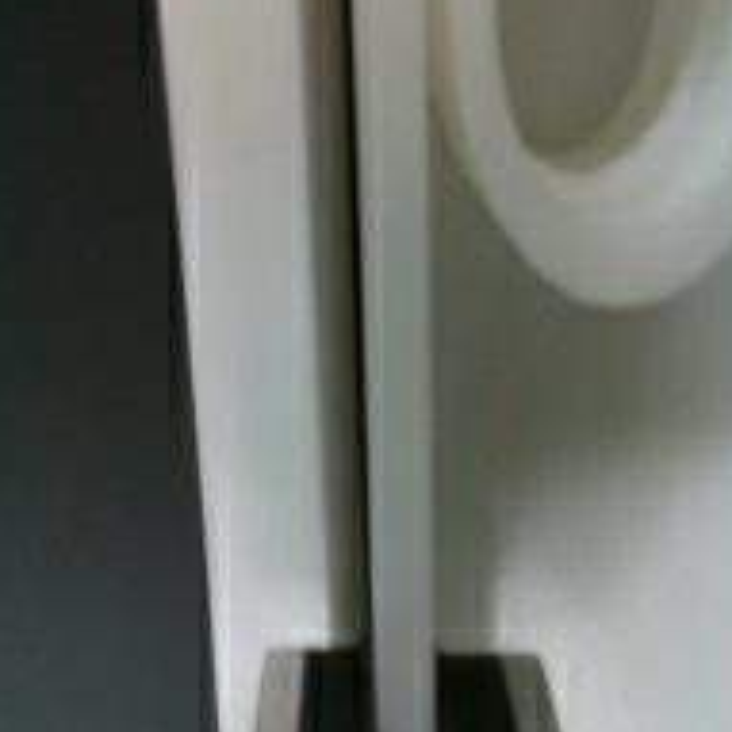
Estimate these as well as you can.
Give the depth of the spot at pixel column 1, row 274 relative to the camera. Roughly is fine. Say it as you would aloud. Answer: Five inches
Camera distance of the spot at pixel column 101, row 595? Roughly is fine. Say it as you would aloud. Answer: Five inches
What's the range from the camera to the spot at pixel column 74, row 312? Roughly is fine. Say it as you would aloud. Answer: Five inches
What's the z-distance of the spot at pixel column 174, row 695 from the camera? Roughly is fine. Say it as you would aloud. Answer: Six inches
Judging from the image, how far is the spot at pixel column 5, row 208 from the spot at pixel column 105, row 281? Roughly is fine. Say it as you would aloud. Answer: One inch
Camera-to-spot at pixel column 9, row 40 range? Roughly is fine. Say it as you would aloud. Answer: Five inches
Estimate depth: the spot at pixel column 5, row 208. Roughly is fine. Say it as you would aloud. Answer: Five inches
